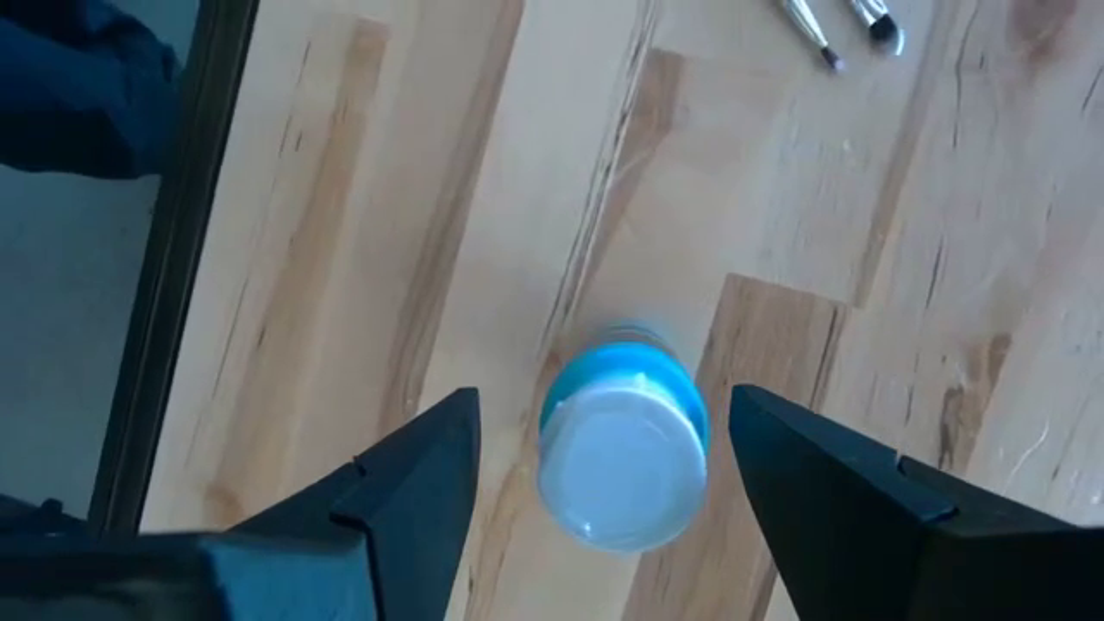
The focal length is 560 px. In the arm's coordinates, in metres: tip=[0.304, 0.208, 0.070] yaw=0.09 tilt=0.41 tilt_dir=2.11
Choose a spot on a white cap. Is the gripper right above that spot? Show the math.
White cap: pixel (625, 457)
Where the gripper would land: (617, 404)
Offset right in the image ≈ 0.004 m
Offset up in the image ≈ -0.004 m
Image right, in the arm's axes = (cos(yaw), sin(yaw)) = (cos(0.09), sin(0.09)) = (0.996, 0.090)
Image up, in the arm's axes = (-sin(yaw), cos(yaw)) = (-0.090, 0.996)
Move = offset right × image right + offset up × image up = 0.004 × (0.996, 0.090) + (-0.004) × (-0.090, 0.996) = (0.004, -0.004) m
New position = tip + move = (0.304, 0.208) + (0.004, -0.004) = (0.308, 0.204) m
Length of the move = √(0.004² + (-0.004)²) = 0.006 m
Lined up (within 0.02 m)? 0.006 < 0.02, so yes
